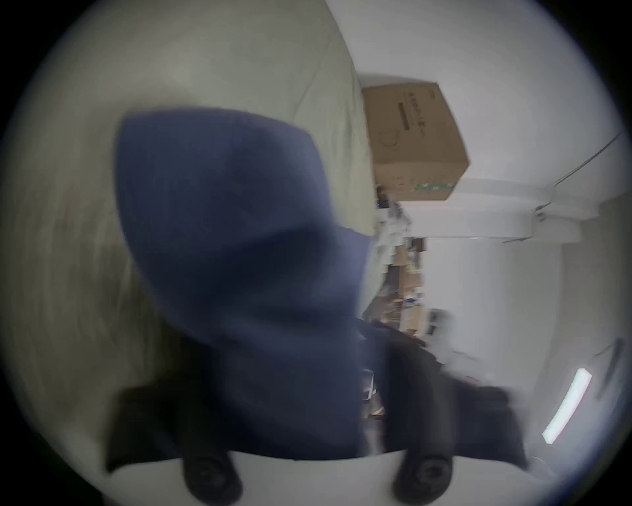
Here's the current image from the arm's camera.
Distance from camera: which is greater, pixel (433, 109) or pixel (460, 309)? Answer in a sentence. Of the pair pixel (433, 109) and pixel (460, 309), the one farther out is pixel (460, 309).
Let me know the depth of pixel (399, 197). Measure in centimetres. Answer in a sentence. The z-distance from the camera to pixel (399, 197) is 115.3cm.
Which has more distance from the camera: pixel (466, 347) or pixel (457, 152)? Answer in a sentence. Out of pixel (457, 152) and pixel (466, 347), the one further from the camera is pixel (466, 347).
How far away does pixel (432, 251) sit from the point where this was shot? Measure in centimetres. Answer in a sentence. The camera sees pixel (432, 251) at a depth of 269.4cm.
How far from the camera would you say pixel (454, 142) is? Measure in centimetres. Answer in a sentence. Relative to the camera, pixel (454, 142) sits at a depth of 63.1cm.
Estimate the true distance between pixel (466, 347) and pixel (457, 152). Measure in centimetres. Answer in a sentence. The actual distance between pixel (466, 347) and pixel (457, 152) is close to 331.0cm.
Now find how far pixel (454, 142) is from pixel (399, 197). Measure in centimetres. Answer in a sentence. The vector from pixel (399, 197) to pixel (454, 142) has a length of 55.3cm.
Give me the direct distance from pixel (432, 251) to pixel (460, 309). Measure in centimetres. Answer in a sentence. In the real scene, pixel (432, 251) and pixel (460, 309) are separated by 112.7cm, point to point.
